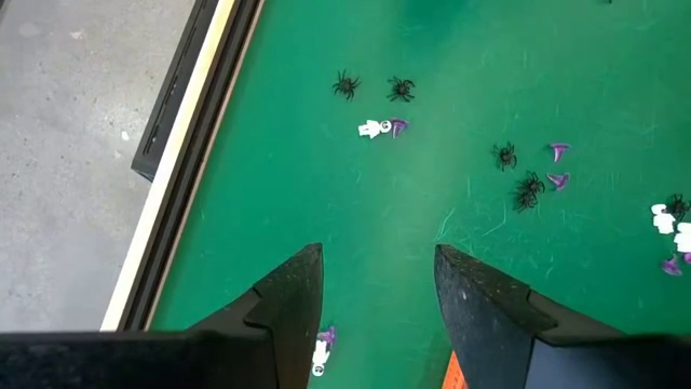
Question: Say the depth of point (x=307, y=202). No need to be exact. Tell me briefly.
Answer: I'd say 386 mm.

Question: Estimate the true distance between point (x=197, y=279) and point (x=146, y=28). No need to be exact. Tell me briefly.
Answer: They're about 1194 mm apart.

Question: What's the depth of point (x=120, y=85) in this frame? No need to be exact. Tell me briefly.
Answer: It's 1186 mm away.

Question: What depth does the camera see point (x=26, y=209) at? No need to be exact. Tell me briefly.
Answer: About 1154 mm from the camera.

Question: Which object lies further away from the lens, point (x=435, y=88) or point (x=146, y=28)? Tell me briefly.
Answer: It's point (x=146, y=28).

